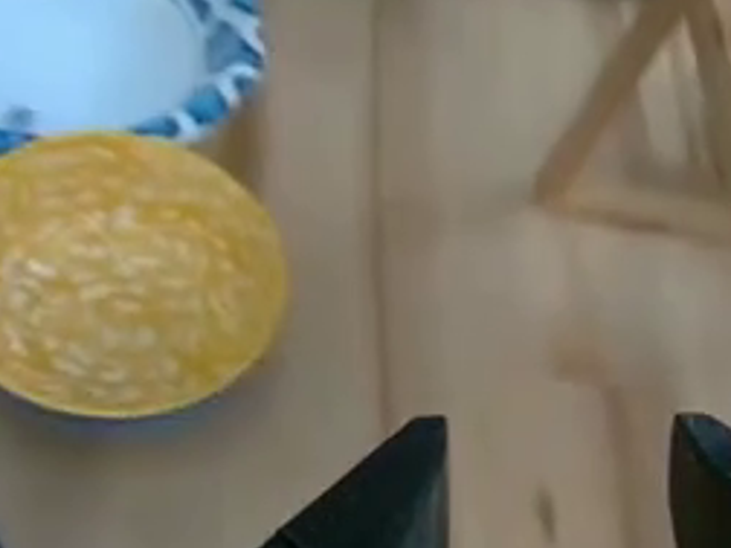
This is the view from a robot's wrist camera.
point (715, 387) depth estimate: 460 mm
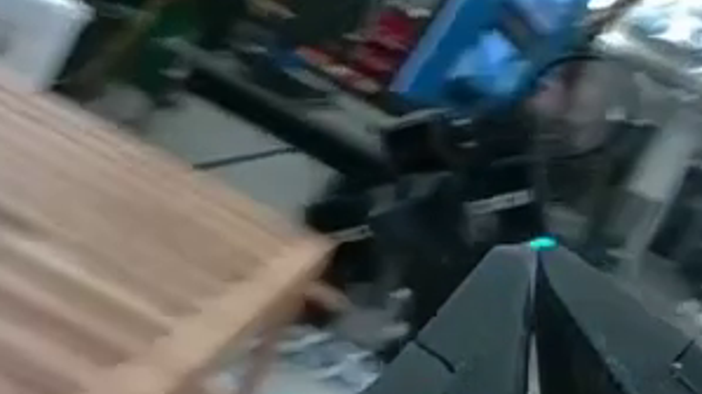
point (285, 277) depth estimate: 379 mm
